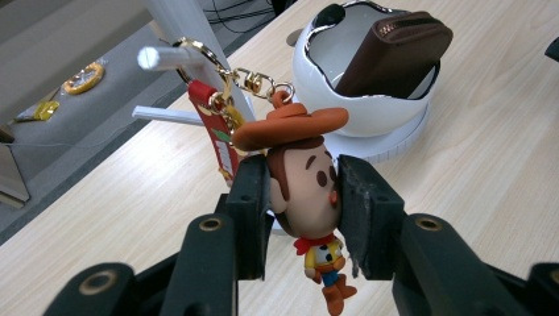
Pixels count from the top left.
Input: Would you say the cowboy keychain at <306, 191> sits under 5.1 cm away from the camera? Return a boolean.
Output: False
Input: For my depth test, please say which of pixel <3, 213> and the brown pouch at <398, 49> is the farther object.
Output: pixel <3, 213>
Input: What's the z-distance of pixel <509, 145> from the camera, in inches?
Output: 10.3
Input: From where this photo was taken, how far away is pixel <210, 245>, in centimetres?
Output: 6.2
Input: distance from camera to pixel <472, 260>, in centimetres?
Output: 5.6
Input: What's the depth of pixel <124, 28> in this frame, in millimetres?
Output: 1400
